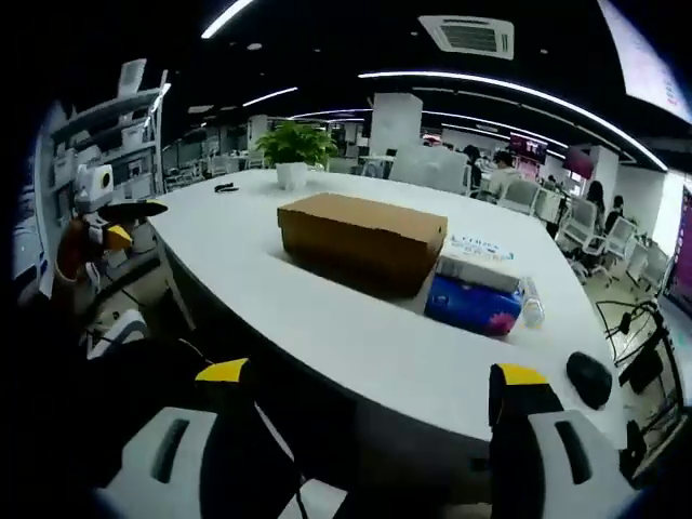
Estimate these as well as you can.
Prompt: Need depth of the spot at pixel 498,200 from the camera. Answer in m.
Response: around 2.209 m

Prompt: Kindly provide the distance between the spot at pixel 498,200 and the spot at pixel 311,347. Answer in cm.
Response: around 267.8 cm

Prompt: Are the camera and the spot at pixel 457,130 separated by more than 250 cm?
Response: yes

